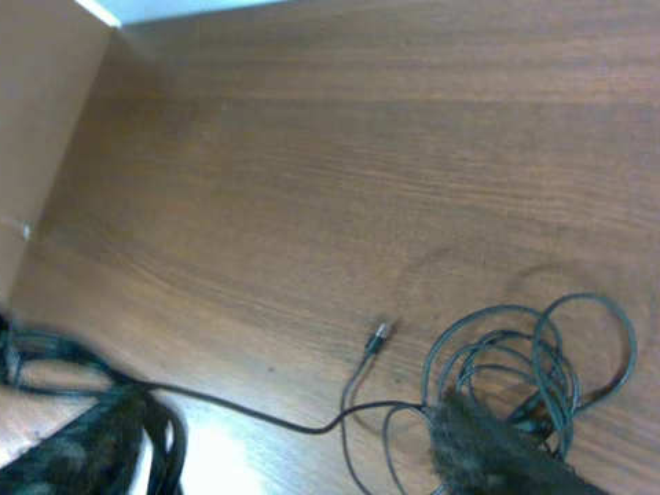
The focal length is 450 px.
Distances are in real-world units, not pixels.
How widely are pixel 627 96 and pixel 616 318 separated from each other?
0.589 feet

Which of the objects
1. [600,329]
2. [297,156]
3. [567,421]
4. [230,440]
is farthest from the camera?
[297,156]

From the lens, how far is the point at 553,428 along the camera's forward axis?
1.068 ft

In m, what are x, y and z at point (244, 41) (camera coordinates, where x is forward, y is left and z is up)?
(0.619, 0.122, 0.290)

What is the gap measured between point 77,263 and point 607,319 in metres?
0.684

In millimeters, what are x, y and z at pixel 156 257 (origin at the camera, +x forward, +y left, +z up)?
(588, 236, -14)

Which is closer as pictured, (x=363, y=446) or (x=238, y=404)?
(x=363, y=446)

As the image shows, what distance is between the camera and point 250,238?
0.520 meters

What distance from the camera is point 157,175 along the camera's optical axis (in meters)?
0.633

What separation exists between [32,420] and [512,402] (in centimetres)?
65.5

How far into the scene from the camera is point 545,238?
14.83 inches

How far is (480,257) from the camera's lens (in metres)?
0.396

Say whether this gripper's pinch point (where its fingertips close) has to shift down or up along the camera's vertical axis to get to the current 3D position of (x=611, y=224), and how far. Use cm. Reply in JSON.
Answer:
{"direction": "up", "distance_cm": 5.2}

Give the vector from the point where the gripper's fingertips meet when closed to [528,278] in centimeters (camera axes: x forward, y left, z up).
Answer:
(28.0, -16.8, 1.0)

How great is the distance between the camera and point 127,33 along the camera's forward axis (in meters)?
0.783

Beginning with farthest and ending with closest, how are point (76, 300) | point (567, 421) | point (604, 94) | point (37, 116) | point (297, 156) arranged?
point (37, 116)
point (76, 300)
point (297, 156)
point (604, 94)
point (567, 421)

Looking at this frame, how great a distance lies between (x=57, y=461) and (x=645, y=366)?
14.69 inches

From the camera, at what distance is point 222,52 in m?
0.637

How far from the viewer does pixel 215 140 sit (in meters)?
0.594

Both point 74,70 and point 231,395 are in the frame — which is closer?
point 231,395

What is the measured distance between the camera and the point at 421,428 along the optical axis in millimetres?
381

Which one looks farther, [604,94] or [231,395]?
[231,395]

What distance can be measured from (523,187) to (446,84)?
0.446 feet

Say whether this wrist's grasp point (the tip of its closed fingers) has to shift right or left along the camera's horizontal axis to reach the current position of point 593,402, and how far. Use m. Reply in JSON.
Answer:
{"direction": "right", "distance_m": 0.193}

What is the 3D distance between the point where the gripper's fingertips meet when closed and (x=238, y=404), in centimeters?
40.8

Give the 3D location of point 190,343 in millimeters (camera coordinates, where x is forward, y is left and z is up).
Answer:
(522, 167, -114)

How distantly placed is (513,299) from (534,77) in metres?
0.202
